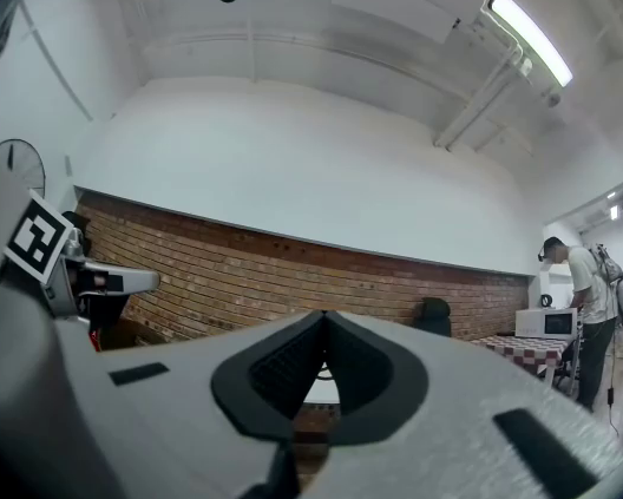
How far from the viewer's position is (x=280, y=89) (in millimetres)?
1389

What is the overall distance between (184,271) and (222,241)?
1.131 ft

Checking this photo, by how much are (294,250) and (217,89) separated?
189.9 centimetres

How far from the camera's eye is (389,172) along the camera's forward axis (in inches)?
51.01

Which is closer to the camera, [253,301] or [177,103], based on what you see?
[253,301]

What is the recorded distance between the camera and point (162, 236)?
3.748 ft

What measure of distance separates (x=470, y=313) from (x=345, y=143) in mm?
1907

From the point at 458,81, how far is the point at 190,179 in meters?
2.67

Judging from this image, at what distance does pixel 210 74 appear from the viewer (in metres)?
1.33

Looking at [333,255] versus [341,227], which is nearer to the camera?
[341,227]

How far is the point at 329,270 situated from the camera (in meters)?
1.23

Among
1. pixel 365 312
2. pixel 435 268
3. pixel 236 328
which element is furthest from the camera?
pixel 435 268

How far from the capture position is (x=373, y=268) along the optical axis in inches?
49.60

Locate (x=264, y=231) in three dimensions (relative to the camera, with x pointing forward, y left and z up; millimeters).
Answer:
(1124, 300, 110)

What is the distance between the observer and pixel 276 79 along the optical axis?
1.38 metres

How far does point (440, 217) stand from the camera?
4.125 feet

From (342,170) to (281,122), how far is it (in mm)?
710

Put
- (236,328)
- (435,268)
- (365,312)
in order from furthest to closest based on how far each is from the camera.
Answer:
1. (435,268)
2. (365,312)
3. (236,328)

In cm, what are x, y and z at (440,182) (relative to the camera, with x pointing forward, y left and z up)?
(134.3, -121.3, 60.5)

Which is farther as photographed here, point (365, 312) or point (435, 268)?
point (435, 268)

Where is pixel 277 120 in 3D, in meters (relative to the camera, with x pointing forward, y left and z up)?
(1.294, 0.312, 1.102)

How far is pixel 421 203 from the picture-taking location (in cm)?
126.5

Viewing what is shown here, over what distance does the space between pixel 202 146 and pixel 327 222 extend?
1.18 m
